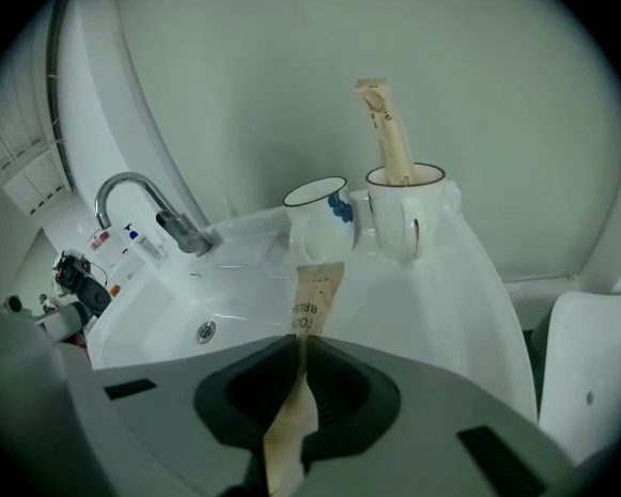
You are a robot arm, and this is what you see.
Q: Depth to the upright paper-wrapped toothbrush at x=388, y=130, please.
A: The range from the camera to the upright paper-wrapped toothbrush at x=388, y=130 is 143 millimeters.
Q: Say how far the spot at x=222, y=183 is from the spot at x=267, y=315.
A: The Euclidean distance from the spot at x=222, y=183 to the spot at x=267, y=315 measures 425 millimeters.
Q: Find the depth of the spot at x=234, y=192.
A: The camera depth at the spot at x=234, y=192 is 468 millimeters.
